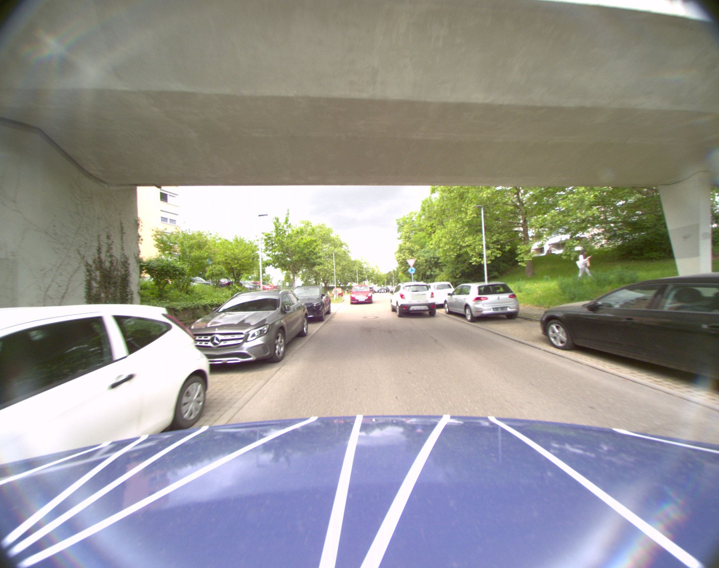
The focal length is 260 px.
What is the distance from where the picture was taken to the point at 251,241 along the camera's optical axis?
719 inches

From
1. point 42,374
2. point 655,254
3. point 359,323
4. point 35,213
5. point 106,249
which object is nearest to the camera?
point 42,374

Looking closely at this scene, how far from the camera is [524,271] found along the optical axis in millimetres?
25904

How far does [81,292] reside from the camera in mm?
6367

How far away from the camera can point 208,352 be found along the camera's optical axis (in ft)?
14.5

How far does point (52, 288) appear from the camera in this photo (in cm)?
573

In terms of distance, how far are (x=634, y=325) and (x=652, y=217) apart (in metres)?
20.8

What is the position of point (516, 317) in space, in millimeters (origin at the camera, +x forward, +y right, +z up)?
(8979, 5531, -1167)

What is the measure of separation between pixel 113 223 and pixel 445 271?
2885 cm

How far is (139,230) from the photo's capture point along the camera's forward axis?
8345mm

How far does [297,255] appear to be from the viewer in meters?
27.3

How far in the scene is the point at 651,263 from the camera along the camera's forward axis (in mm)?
19591

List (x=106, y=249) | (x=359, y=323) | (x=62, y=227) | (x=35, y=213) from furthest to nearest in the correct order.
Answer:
1. (x=359, y=323)
2. (x=106, y=249)
3. (x=62, y=227)
4. (x=35, y=213)

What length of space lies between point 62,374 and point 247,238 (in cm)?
1752

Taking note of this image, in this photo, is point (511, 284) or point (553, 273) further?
point (553, 273)

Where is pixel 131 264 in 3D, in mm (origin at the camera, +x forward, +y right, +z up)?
(8053, -7096, 617)

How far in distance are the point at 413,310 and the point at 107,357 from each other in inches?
391

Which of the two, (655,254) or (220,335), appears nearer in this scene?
(220,335)

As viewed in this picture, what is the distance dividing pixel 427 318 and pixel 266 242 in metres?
20.0

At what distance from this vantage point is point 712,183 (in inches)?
358

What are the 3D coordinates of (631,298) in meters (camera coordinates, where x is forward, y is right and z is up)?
(4.06, 4.33, -0.24)

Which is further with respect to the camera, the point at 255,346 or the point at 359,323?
the point at 359,323

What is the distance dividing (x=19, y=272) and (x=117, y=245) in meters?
2.59
